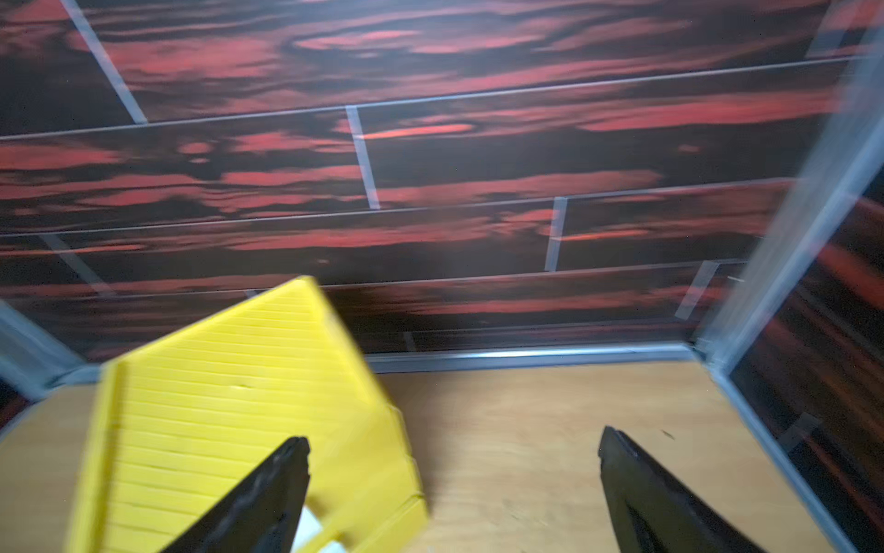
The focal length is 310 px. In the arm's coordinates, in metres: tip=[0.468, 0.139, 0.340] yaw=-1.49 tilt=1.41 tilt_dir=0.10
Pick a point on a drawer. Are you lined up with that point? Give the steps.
Drawer: at (229, 406)
Going straight down, the gripper lands: below the image
Offset right in the image ≈ -0.180 m
Offset up in the image ≈ 0.088 m
Image right, in the arm's axes = (cos(yaw), sin(yaw)) = (cos(-1.49), sin(-1.49)) = (0.081, -0.997)
Image up, in the arm's axes = (-sin(yaw), cos(yaw)) = (0.997, 0.081)
Move = offset right × image right + offset up × image up = -0.180 × (0.081, -0.997) + 0.088 × (0.997, 0.081) = (0.073, 0.187) m
Goal = tip + move = (0.468, 0.139) + (0.073, 0.187) = (0.541, 0.326) m
Length of the move = √(0.073² + 0.187²) = 0.201 m
Lined up (within 0.02 m)? 0.201 ≥ 0.02, so no
